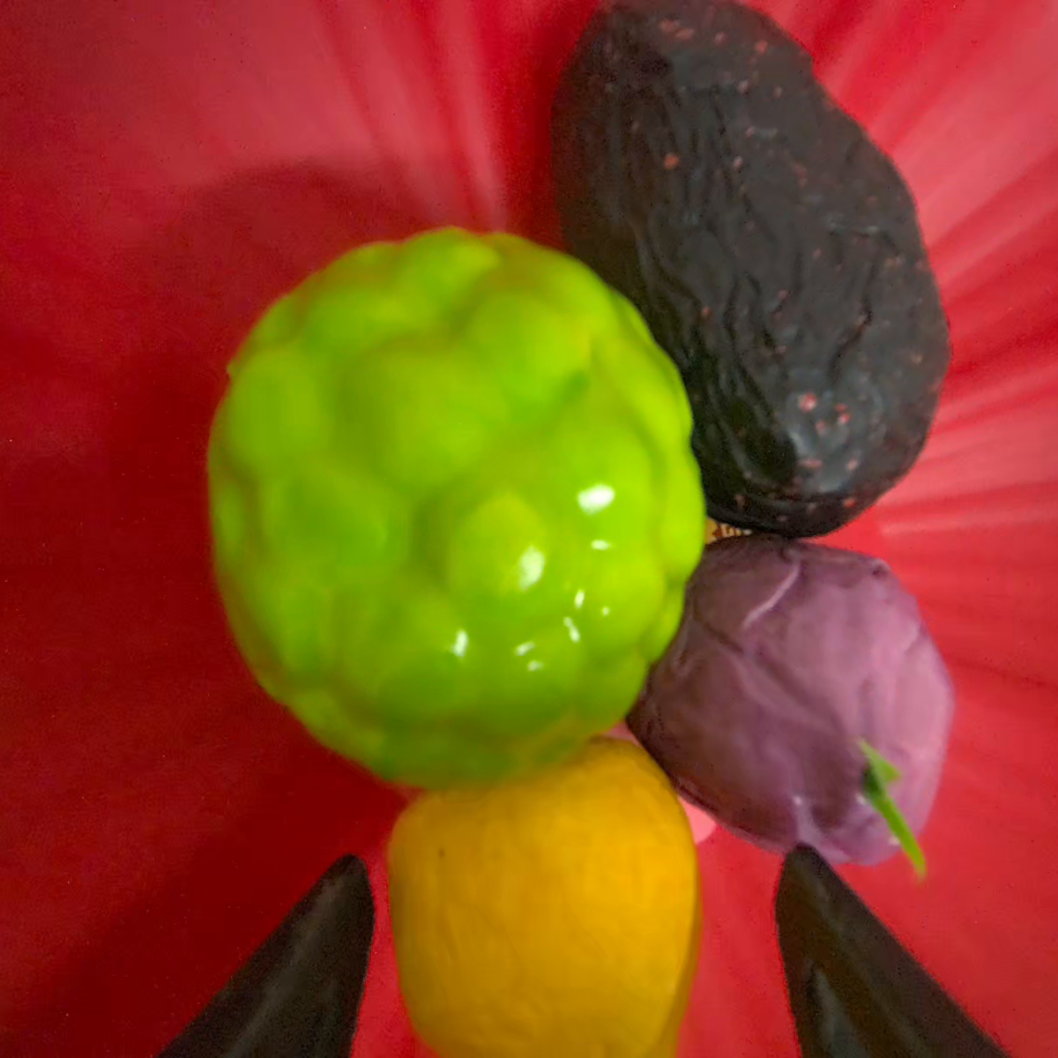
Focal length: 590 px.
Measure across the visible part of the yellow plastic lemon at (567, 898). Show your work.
True size ≈ 4.7 cm
Edges: (390, 898), (699, 898)
Size in pixels = 699 - 390 = 309 px
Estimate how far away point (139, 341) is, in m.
0.09
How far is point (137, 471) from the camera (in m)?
0.09
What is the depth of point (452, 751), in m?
0.07
